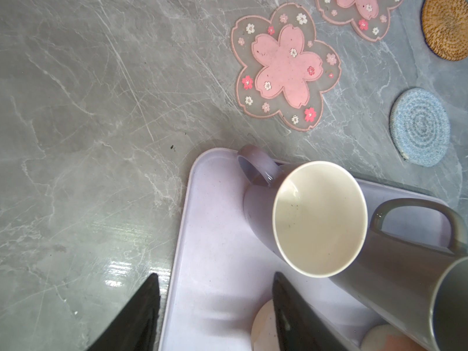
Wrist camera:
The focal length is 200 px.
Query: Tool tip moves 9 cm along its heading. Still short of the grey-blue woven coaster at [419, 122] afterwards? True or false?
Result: True
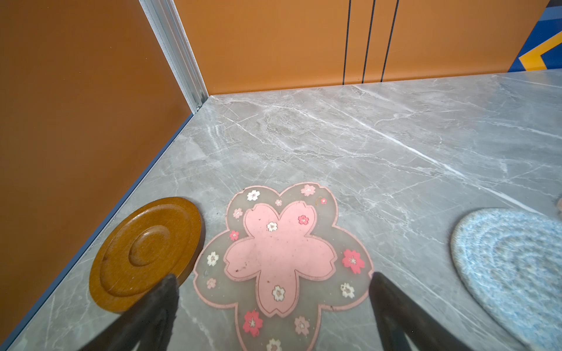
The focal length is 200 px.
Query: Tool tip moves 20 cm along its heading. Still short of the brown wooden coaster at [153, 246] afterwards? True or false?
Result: False
